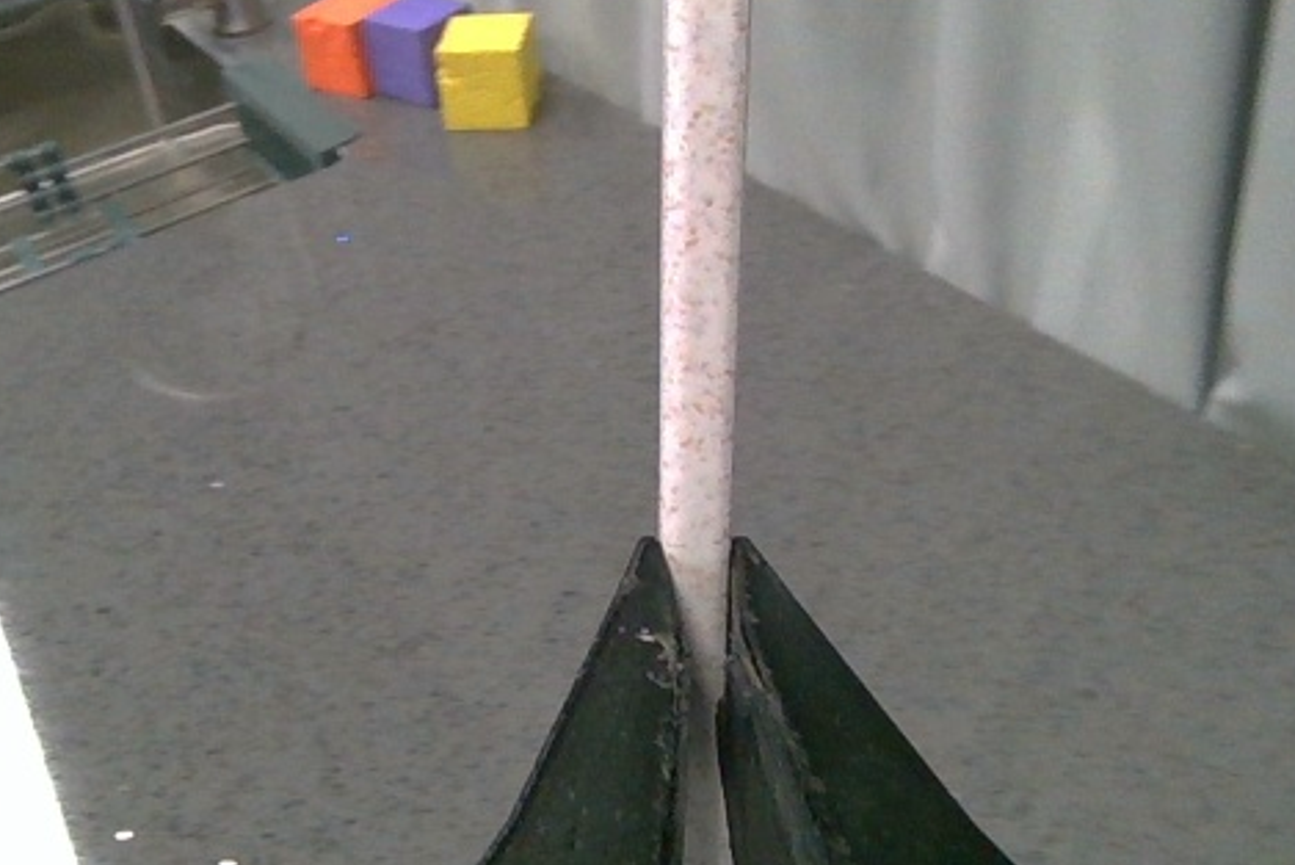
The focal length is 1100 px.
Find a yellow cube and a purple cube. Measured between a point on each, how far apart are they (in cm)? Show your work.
Yellow cube: pixel (484, 56), depth ≈ 76.3 cm
Purple cube: pixel (398, 34), depth ≈ 81.3 cm
Difference across the image ≈ 7.3 cm
Depth difference = 81.3 - 76.3 = 5.0 cm
Straight-line distance = √(difference across the image² + depth difference²) = √(7.3² + 5.0²) = 8.8 cm
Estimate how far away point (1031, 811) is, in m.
0.354
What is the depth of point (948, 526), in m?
0.454
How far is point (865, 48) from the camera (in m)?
0.579
